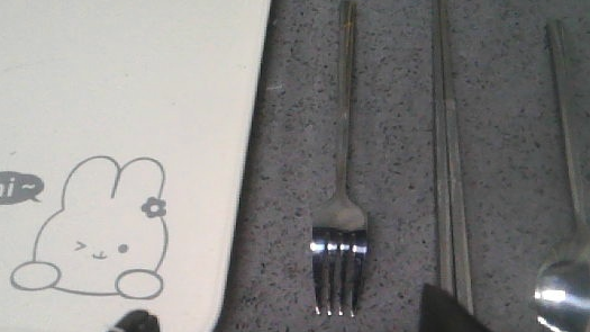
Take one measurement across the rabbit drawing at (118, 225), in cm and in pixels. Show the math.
Real size ≈ 5.7 cm
Edge pixels: (46, 220), (167, 230)
Size in the image = sqrt((167 - 46)^2 + (230 - 220)^2) = 121 px
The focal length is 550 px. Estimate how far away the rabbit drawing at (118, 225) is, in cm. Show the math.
Distance = focal length * real size / size in the image = 550 * 5.7 / 121 = 25.9 cm
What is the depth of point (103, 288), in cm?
24.1
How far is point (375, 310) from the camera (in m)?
0.234
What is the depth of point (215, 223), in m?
0.254
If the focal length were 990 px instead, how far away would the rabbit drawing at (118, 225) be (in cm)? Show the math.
Distance = focal length * real size / size in the image = 990 * 5.7 / 121 = 46.6 cm
